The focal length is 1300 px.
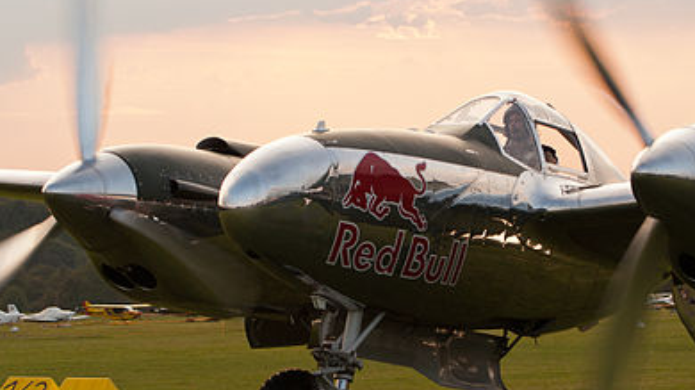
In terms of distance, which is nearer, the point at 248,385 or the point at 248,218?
the point at 248,218

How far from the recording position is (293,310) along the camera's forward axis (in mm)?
13522

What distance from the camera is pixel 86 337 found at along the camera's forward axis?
6862cm

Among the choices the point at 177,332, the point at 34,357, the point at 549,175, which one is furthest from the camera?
the point at 177,332

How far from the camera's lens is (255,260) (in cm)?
1103

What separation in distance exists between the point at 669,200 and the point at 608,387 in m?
2.11

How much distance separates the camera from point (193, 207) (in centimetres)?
1230

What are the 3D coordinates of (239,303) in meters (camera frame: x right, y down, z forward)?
(-1.07, 1.08, 13.02)

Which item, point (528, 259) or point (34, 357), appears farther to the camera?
point (34, 357)

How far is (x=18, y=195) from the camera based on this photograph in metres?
14.1

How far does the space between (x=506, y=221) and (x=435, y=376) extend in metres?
1.68

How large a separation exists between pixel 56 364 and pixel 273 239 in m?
33.7

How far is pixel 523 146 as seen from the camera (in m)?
12.6

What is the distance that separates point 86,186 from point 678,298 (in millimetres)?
6048

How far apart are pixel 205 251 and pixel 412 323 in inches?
81.4

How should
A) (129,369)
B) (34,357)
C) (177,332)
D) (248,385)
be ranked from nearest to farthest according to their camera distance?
(248,385) < (129,369) < (34,357) < (177,332)

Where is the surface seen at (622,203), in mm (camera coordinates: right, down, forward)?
(2425, 78, 11367)

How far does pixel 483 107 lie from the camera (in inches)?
508

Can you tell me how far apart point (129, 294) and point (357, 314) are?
256 cm

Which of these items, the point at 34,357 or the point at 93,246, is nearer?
the point at 93,246

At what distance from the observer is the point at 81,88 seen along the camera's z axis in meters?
13.4

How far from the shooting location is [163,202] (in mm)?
12143

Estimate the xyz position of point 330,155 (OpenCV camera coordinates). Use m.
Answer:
(-0.14, -0.33, 10.92)
